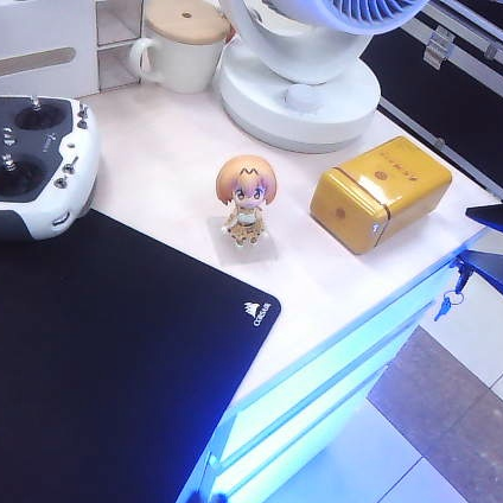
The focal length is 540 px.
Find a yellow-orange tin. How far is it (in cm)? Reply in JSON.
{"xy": [381, 192], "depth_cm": 54.4}
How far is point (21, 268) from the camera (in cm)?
47.1
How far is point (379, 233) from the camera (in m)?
0.546
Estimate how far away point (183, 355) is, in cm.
44.9
